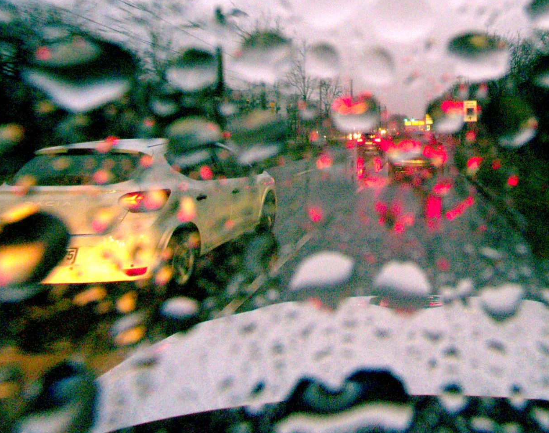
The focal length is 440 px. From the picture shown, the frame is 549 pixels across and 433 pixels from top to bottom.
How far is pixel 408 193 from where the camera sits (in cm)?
1318

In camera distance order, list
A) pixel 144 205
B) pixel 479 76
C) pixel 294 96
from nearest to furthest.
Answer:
pixel 144 205 → pixel 294 96 → pixel 479 76

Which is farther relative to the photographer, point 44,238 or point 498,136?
point 498,136

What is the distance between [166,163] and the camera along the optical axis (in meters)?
4.35

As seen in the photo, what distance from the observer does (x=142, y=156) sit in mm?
4257

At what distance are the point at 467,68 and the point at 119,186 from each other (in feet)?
111

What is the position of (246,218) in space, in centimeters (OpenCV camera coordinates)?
(-33, 1, 635)

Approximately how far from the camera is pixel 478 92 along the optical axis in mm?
31601

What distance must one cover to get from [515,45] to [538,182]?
25591 millimetres

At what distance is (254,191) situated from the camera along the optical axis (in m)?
6.55

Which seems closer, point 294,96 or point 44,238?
point 44,238

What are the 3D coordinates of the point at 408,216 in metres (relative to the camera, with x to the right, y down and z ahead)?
(4.09, 0.10, 13.24)

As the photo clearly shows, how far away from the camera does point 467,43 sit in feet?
101

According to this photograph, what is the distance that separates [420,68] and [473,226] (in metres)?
13.6

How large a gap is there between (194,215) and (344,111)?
47.8 meters

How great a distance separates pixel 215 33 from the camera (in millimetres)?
16943

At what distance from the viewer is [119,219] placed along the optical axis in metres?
3.98

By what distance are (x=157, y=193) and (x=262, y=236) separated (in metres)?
2.33

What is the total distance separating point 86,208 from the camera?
3867 mm

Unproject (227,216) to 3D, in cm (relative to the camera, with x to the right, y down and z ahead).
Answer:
(-51, -2, 562)

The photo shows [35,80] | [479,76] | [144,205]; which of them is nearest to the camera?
[144,205]

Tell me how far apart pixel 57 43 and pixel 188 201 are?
24357 mm

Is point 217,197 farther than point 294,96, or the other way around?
point 294,96
